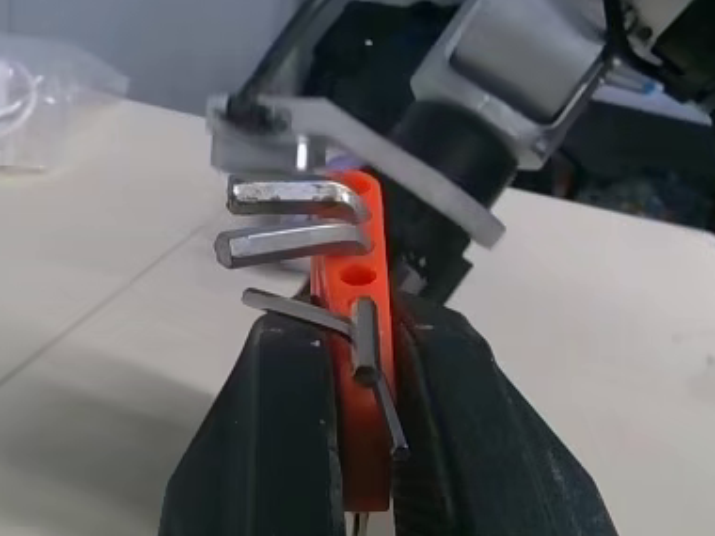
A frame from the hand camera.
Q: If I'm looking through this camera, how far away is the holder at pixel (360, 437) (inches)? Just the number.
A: 3.1
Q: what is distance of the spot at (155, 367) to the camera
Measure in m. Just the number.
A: 0.364
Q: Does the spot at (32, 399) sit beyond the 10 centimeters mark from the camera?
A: Yes.
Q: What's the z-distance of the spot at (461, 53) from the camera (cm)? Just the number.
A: 25.5
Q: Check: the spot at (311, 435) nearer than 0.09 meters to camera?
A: Yes.
